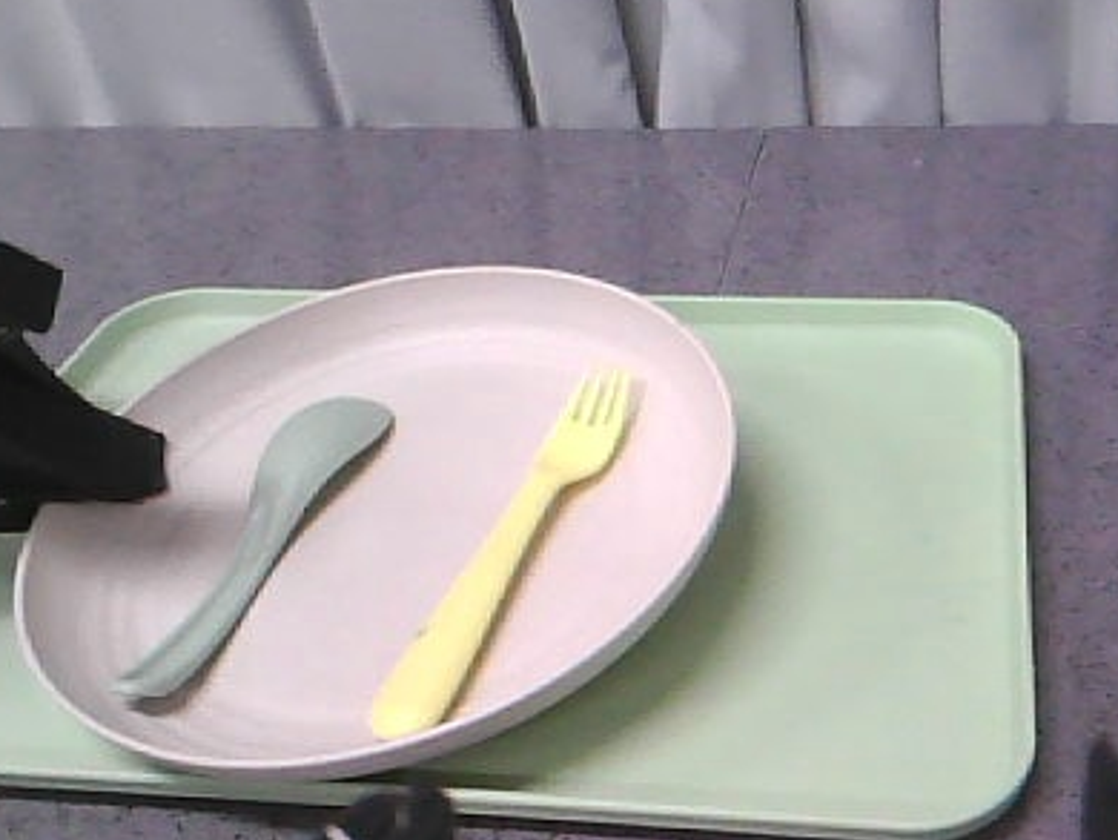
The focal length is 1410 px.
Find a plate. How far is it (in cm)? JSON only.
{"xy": [474, 356], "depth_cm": 53.6}
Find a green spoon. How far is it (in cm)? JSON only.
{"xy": [322, 437], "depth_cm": 51.1}
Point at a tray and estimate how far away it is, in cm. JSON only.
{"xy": [832, 689], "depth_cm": 40.8}
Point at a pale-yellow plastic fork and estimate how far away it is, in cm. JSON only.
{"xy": [583, 442], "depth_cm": 50.2}
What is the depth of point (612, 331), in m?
0.52
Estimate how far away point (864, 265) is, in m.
0.61
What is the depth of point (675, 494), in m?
0.47
